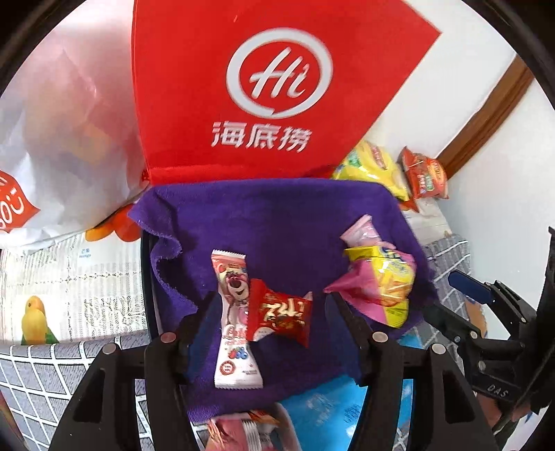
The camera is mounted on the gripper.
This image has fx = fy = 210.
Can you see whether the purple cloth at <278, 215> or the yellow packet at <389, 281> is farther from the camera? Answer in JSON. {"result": "purple cloth"}
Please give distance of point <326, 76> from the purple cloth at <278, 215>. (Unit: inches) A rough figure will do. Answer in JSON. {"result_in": 6}
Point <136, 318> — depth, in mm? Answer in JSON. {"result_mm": 159}
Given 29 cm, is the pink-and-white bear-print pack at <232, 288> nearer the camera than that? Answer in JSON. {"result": true}
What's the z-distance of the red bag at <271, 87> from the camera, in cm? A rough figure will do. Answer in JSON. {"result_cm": 14}
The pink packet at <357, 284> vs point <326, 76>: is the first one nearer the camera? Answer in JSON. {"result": false}
